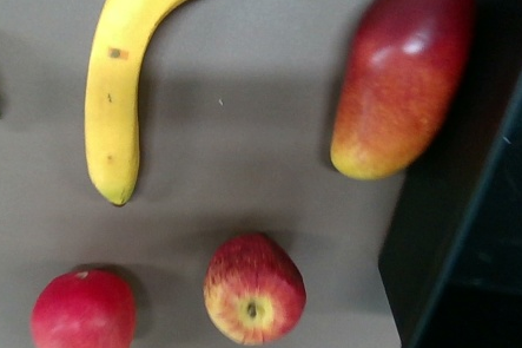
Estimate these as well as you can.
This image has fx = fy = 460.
To pick up the apple, how wide is it across, in mm? Return JSON.
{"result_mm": 67}
Could you check which is nearer to the camera, the box or the banana? Return JSON.
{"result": "banana"}
Range to the apple, in mm? Return JSON.
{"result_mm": 296}
